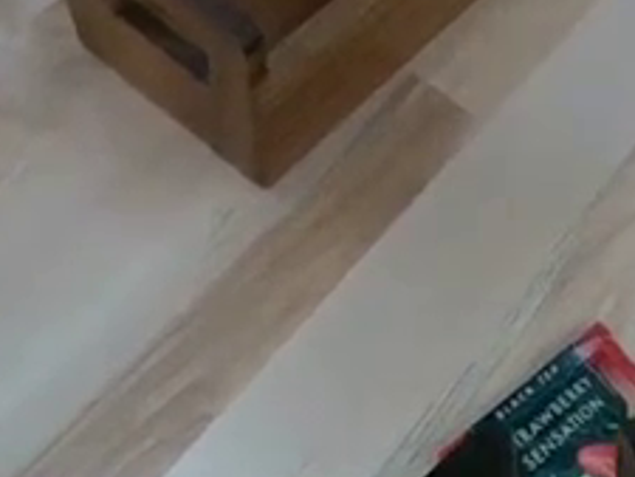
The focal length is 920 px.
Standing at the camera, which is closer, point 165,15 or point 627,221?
point 165,15

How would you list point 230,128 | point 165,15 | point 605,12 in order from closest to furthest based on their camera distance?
point 165,15
point 230,128
point 605,12

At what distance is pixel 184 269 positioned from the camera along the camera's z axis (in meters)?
0.277

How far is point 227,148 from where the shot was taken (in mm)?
287

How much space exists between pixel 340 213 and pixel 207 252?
1.62 inches

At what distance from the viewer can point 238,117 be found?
0.870ft

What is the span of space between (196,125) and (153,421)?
9.1 cm

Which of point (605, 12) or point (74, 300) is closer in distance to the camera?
point (74, 300)

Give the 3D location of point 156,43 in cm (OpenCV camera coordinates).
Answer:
(-4.3, -5.4, 27.3)

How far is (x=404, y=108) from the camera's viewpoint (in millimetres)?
303

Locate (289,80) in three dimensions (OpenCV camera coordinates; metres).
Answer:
(-0.006, -0.042, 0.254)

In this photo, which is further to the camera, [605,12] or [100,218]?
[605,12]

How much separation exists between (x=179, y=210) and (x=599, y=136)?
0.452 feet

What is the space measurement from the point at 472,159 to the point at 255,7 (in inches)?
3.39

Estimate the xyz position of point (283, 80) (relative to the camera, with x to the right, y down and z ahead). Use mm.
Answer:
(-8, -41, 251)

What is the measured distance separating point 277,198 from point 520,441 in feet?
0.341

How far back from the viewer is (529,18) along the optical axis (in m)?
0.322

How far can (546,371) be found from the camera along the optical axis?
26.0 cm

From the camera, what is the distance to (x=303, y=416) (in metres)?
0.257

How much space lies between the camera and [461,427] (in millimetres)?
255

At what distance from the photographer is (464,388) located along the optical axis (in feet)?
0.854

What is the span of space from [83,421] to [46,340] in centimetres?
2.6

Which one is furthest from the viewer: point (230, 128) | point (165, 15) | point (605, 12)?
point (605, 12)
